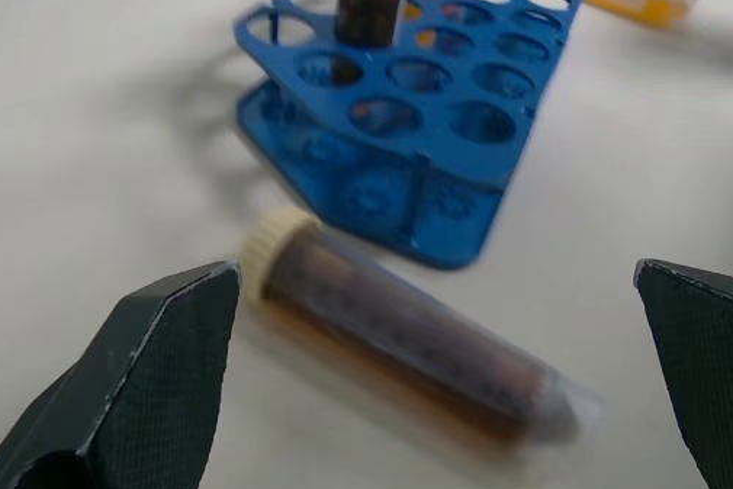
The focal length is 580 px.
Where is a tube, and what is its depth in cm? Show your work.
Position in the image: (306, 279)
Endpoints: (247, 241), (566, 442)
Size in pixels = √((566 - 247)² + (442 - 241)²) = 377 px
Actual size ≈ 12.0 cm
Depth = focal length · actual size / size in pixels = 580 · 12.0 / 377 = 18.5 cm
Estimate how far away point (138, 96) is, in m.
0.270
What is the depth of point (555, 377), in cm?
16.6
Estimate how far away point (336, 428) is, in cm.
17.1
